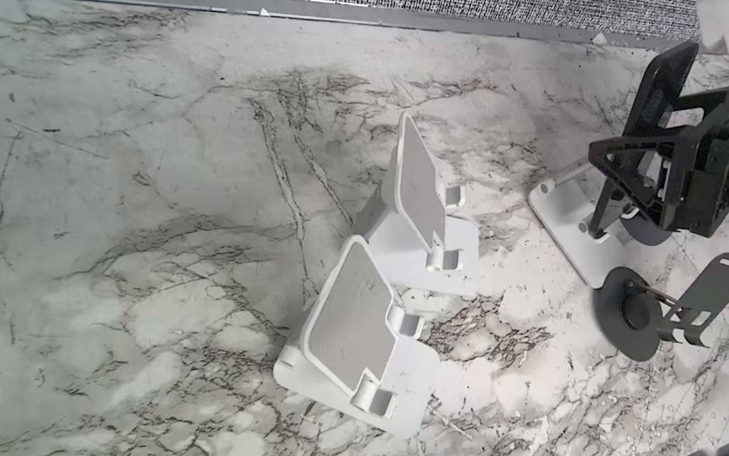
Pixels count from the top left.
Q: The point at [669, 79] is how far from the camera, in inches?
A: 11.7 inches
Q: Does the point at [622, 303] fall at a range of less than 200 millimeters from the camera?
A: no
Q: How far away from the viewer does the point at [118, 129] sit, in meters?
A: 0.380 meters
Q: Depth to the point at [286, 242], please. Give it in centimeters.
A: 36.8 centimeters
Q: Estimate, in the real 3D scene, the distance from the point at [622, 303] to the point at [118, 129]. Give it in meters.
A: 0.443 meters
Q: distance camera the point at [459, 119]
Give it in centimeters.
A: 45.2 centimeters
